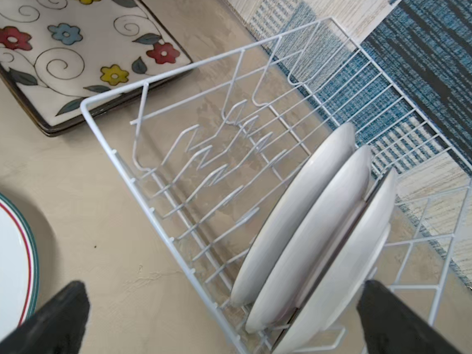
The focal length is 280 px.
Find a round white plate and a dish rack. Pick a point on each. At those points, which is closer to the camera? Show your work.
Round white plate: at (340, 198), depth ~ 20.8 cm
Dish rack: at (260, 101), depth ~ 49.5 cm
Comparison: 20.8 < 49.5
Answer: round white plate
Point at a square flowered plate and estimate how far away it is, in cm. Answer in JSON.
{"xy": [69, 37], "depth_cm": 35.7}
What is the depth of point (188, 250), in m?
0.323
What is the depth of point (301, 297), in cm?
21.2
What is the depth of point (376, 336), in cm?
8.7
